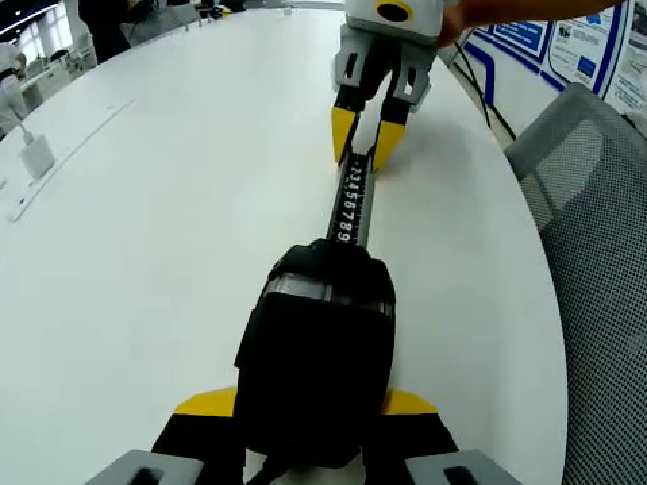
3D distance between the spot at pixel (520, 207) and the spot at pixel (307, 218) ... 22.0 cm.
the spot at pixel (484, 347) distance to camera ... 15.4 cm.
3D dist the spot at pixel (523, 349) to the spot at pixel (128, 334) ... 26.4 cm.
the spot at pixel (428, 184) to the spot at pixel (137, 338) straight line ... 26.3 cm.
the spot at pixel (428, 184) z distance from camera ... 24.8 cm.
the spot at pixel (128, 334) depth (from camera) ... 14.4 cm.
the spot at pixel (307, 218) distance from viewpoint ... 21.2 cm.
